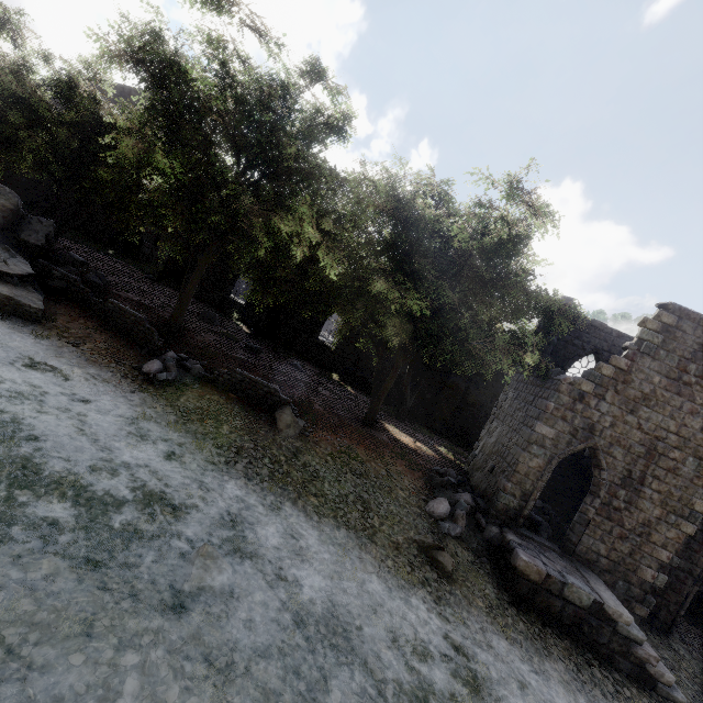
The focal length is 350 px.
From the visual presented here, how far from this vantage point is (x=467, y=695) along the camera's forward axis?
7359mm

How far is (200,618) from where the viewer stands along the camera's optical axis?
6.12 metres

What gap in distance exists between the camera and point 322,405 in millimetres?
16016

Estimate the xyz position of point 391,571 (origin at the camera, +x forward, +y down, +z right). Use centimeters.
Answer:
(937, 587, 107)

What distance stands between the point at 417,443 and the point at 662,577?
1029 centimetres

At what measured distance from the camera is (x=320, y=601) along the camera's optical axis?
300 inches

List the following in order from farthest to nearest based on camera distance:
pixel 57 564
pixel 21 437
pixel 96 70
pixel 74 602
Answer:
1. pixel 96 70
2. pixel 21 437
3. pixel 57 564
4. pixel 74 602

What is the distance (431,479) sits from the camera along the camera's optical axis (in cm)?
1454

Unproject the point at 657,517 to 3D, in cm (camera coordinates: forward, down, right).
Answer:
(1228, 581, 1069)

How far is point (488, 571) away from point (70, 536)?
11299 mm

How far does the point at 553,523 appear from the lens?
14.3 metres

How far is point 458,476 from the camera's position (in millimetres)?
15828

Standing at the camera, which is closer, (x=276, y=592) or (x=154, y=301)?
(x=276, y=592)

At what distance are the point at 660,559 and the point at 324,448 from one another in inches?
485

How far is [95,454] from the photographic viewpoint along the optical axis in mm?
8312

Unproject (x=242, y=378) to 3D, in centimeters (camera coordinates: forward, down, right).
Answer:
(1329, 102, -413)

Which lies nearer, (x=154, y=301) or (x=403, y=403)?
(x=154, y=301)

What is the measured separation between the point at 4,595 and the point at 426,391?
24374mm

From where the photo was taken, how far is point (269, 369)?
17.3m

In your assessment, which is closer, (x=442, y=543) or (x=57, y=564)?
(x=57, y=564)

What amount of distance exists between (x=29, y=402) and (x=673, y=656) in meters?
21.5

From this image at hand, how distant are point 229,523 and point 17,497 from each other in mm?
4034

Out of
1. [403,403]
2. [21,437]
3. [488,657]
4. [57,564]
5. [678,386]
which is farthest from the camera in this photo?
[403,403]
